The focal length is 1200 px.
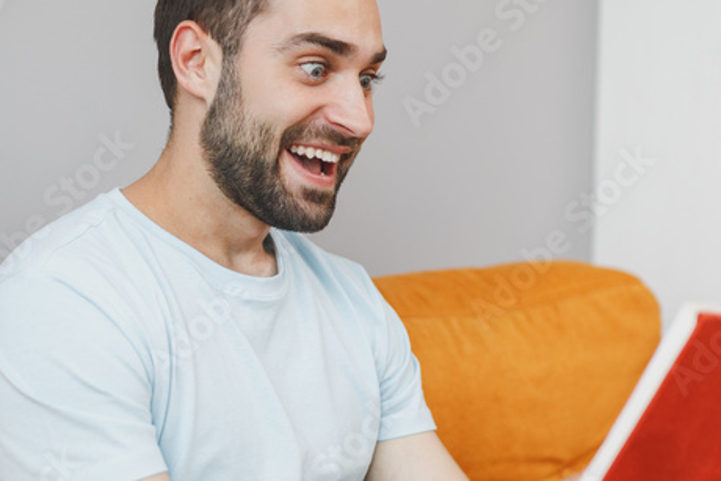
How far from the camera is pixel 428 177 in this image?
2.09m

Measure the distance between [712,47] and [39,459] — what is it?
5.37 ft

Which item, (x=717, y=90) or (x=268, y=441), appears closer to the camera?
(x=268, y=441)

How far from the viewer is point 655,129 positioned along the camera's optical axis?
227 cm

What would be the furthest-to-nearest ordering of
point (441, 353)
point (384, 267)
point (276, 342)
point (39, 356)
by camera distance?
point (384, 267)
point (441, 353)
point (276, 342)
point (39, 356)

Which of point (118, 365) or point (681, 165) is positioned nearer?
point (118, 365)

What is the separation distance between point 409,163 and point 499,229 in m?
0.26

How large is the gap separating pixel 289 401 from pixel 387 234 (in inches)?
35.5

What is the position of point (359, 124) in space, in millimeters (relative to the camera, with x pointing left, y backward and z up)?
(1, -1249, 120)

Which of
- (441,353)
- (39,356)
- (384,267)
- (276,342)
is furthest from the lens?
(384,267)

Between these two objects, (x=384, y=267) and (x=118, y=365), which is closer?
(x=118, y=365)

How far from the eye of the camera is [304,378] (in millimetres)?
1171

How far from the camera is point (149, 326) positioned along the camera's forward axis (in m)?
1.04

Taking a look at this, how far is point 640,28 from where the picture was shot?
2.29m

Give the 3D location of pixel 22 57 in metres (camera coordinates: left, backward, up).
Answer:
(0.43, -1.53, 0.23)

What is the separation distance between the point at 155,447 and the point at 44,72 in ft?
2.48

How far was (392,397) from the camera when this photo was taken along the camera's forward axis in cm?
129

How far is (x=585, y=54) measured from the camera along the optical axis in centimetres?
235

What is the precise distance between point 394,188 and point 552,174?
16.1 inches

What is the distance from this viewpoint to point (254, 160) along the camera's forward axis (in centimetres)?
120

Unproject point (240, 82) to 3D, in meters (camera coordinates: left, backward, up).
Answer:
(0.12, -1.22, 0.16)

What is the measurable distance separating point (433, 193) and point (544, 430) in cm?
58

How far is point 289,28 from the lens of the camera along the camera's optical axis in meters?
1.22
